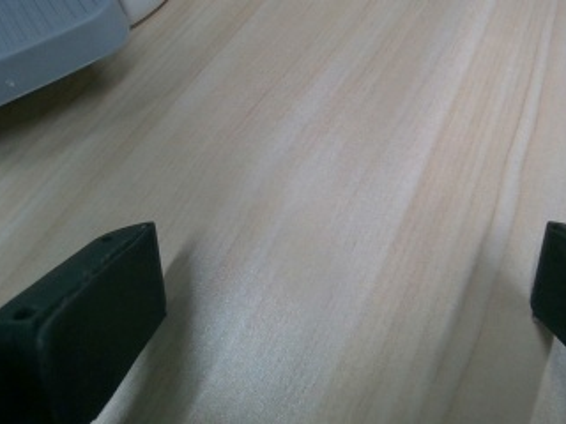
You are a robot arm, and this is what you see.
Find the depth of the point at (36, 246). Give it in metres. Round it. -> 0.11 m
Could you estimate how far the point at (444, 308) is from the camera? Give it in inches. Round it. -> 4 in
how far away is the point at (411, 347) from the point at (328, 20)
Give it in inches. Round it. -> 5 in
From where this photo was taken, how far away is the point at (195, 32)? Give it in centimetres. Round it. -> 15 cm
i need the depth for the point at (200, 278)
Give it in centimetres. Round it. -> 10 cm
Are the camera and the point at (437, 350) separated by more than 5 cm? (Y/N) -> Y
